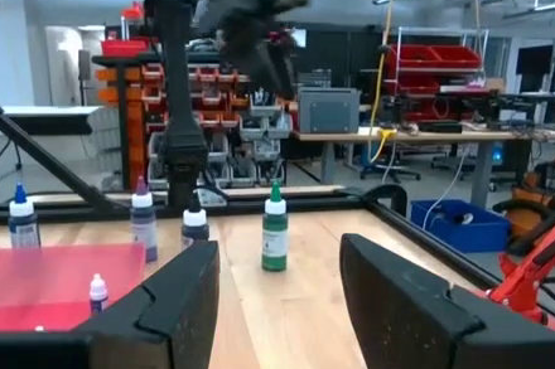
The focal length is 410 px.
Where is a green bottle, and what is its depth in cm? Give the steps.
Location: (274, 231)
Endpoints: (274, 180), (274, 271)
Apparent span = 271 - 180 = 91 px
Actual span ≈ 12.1 cm
Depth = focal length * actual span / apparent span = 410 * 12.1 / 91 = 54.5 cm
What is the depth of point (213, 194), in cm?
79.0
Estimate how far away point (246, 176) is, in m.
2.471
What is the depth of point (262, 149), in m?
2.356
